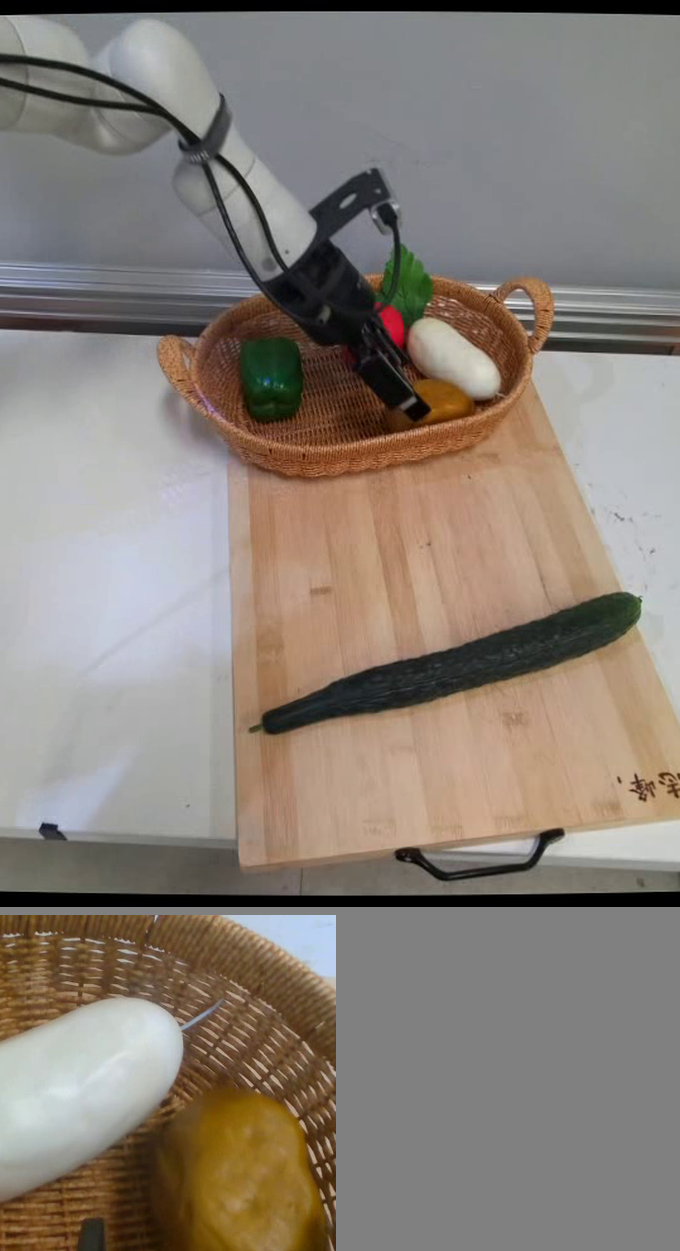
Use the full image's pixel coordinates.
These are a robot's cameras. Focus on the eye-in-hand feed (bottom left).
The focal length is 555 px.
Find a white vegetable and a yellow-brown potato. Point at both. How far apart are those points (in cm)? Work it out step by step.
White vegetable: at (31, 1103), depth ≈ 19.3 cm
Yellow-brown potato: at (238, 1199), depth ≈ 19.3 cm
Offset in the image plane ≈ 7.9 cm
Depth offset = 19.3 - 19.3 = 0.0 cm
Total distance = √(offset in the image plane² + depth offset²) = √(7.9² + 0.0²) = 7.9 cm
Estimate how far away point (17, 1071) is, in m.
0.196
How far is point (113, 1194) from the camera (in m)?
0.245
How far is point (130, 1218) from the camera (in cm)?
24.1
